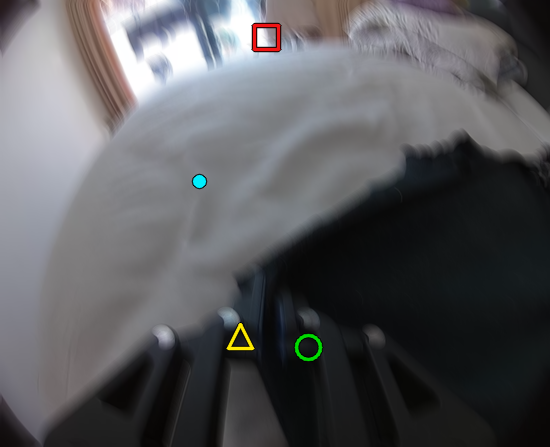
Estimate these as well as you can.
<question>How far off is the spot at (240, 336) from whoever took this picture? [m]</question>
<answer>0.070 m</answer>
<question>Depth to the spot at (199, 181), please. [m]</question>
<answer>0.226 m</answer>
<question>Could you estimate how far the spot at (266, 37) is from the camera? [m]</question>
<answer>1.242 m</answer>
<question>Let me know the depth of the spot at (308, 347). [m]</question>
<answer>0.064 m</answer>
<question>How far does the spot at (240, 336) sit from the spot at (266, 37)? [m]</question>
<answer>1.913 m</answer>
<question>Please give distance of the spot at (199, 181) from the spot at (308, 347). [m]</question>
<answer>0.206 m</answer>
